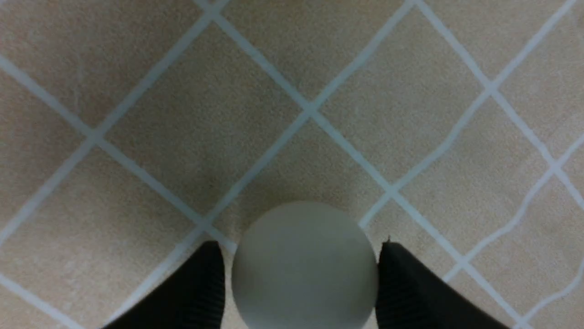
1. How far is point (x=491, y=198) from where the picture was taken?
13.9 centimetres.
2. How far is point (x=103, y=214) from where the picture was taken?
11.5 centimetres.
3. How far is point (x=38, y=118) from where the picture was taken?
10.8 centimetres.
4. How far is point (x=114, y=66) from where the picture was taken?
10.9 centimetres.
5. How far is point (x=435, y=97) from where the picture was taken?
12.9 centimetres.
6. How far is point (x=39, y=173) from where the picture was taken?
11.0 centimetres.
